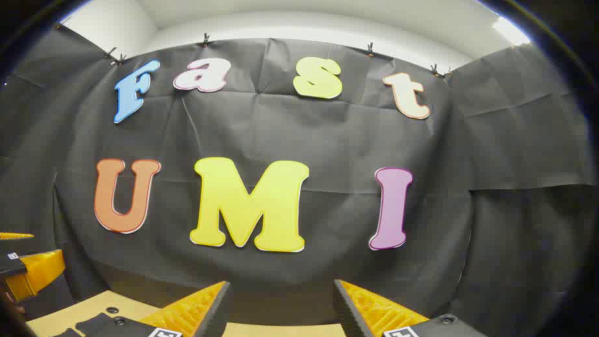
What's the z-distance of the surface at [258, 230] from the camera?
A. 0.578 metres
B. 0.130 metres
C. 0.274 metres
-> A
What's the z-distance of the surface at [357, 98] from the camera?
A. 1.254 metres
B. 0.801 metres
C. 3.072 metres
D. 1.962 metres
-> B
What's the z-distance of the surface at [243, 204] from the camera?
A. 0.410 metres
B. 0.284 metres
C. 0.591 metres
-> C
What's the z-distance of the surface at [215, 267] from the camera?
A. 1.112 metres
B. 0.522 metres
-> B
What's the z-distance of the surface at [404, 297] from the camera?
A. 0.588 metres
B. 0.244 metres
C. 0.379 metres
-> A
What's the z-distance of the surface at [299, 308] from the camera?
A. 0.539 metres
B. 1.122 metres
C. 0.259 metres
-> A
